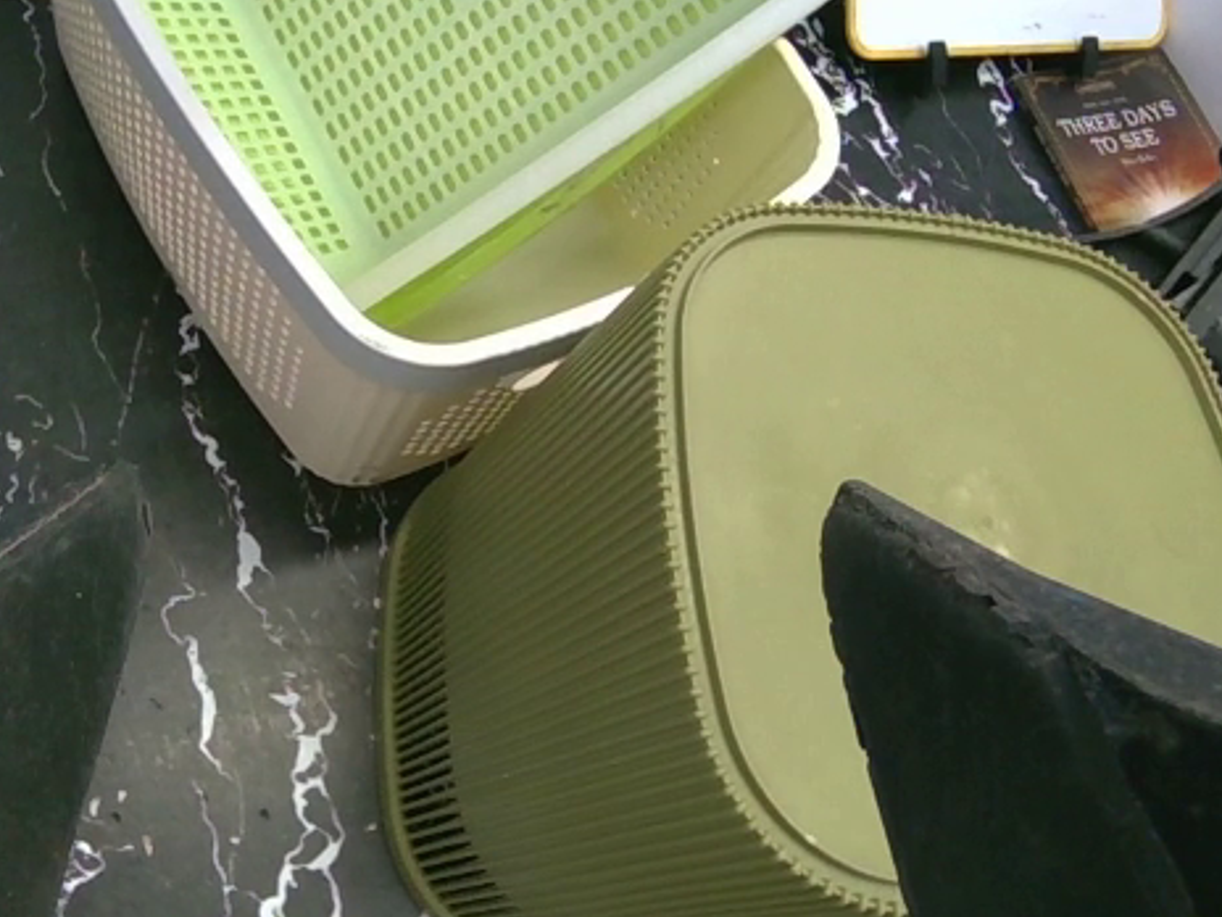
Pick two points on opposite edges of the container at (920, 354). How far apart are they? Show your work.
Physical span ≈ 38.0 cm
Edge pixels: (394, 845), (1189, 338)
Span in pixels = √((1189 − 394)² + (845 − 338)²) = 943 px
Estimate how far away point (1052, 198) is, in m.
0.82
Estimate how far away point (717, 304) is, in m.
0.33
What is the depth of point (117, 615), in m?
0.14
